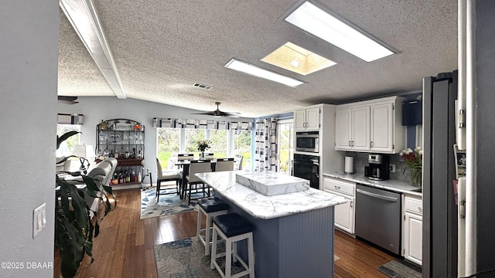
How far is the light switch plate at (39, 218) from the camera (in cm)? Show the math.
Opposite edges: (45, 203), (33, 238)
Actual size ≈ 15.1 cm
Size in the image = √((45 - 33)² + (238 - 203)²) = 37 px
Focal length ≈ 200 px
Distance = focal length · actual size / size in the image = 200 · 15.1 / 37 = 81.6 cm
